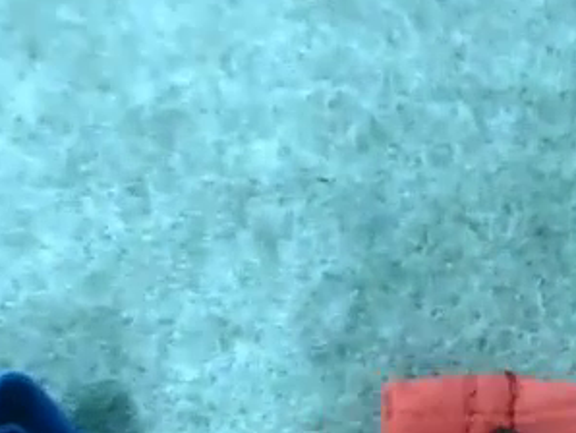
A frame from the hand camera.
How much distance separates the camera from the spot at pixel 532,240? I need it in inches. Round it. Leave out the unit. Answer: 5
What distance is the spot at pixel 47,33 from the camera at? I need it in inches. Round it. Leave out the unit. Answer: 5
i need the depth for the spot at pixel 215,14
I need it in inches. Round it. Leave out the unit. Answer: 5
